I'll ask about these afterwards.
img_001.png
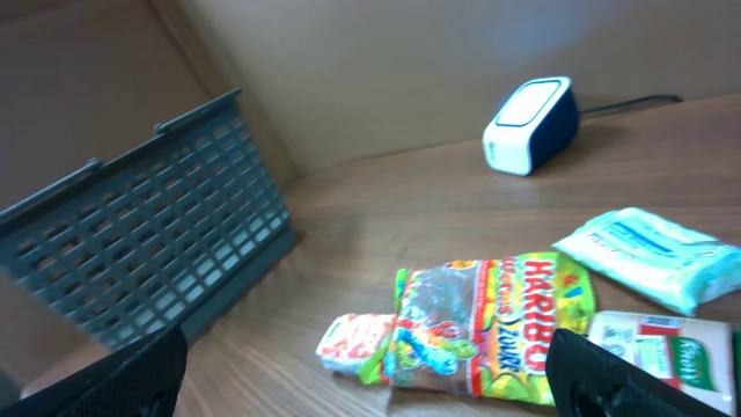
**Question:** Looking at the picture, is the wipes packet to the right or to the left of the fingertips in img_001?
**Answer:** Right

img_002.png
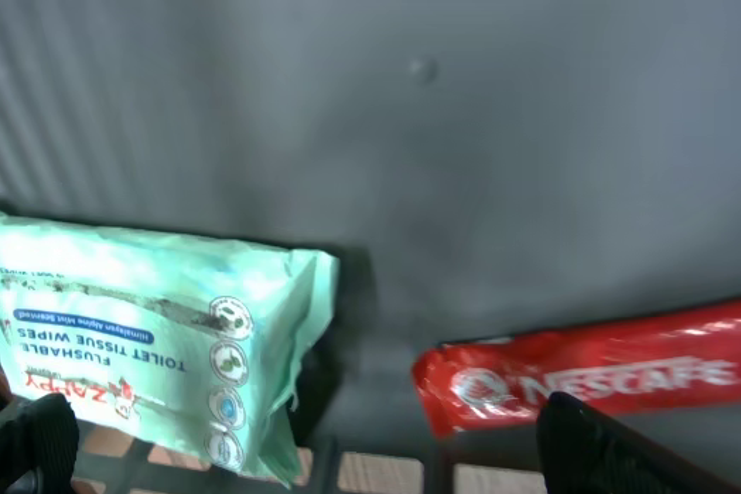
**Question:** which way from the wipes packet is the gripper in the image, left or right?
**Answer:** Right

